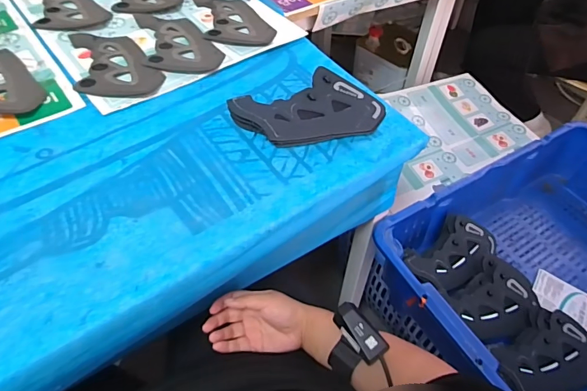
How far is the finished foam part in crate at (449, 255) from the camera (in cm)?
83.1
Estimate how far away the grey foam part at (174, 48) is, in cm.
72.9
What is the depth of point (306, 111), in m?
0.593
